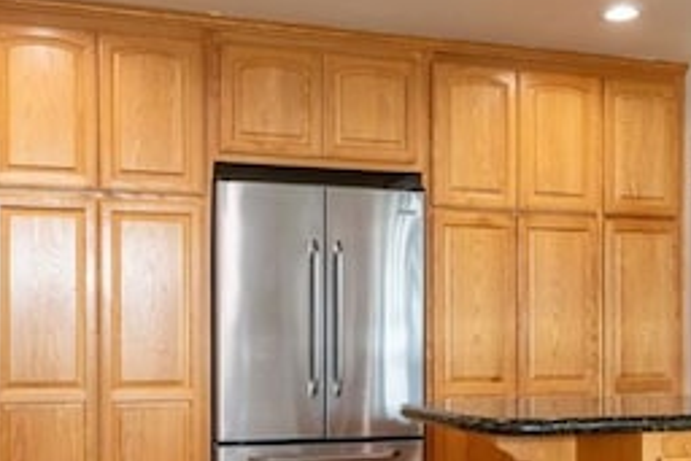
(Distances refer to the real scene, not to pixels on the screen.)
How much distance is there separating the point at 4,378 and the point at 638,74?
3.15 meters

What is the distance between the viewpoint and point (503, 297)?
4.22 m

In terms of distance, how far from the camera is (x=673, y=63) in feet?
15.0

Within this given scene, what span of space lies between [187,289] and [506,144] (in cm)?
158

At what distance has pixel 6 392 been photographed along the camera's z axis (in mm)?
3625

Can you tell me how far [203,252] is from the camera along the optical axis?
3.88 metres

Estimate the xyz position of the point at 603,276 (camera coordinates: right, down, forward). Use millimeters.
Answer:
(1216, 223, 4377)

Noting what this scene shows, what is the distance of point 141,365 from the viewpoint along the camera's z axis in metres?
3.76

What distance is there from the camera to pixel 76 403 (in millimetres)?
3678

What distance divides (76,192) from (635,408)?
2361 millimetres

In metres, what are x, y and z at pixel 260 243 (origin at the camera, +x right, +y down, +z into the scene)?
(-0.34, 0.06, 3.84)

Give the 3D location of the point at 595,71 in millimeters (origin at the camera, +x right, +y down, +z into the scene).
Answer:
(1180, -738, 4480)

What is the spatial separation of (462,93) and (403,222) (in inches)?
27.4

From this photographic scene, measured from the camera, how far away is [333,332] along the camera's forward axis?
388 centimetres

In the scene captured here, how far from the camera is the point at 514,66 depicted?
437 centimetres

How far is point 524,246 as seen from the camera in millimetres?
4278

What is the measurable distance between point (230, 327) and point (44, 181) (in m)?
0.92

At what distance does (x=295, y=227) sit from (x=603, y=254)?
151cm

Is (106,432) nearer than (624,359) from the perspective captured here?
Yes
